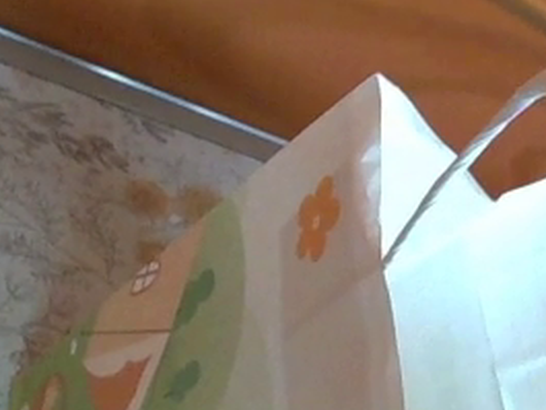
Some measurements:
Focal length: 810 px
* **the spot at pixel x=402, y=246 or the spot at pixel x=198, y=345 farther away:** the spot at pixel x=198, y=345
* **the spot at pixel x=334, y=93 or the spot at pixel x=120, y=196 farther away:** the spot at pixel x=334, y=93
* **the spot at pixel x=270, y=388 or the spot at pixel x=349, y=62 farther away:** the spot at pixel x=349, y=62
* **distance from camera to the spot at pixel x=388, y=291:** 197 millimetres
* **direct distance the spot at pixel x=270, y=388–the spot at pixel x=402, y=246:** 60 millimetres
* **distance between the spot at pixel x=198, y=345 and the spot at pixel x=349, y=62:** 362 millimetres
* **the spot at pixel x=120, y=196 to the spot at pixel x=388, y=291 dist:** 336 millimetres
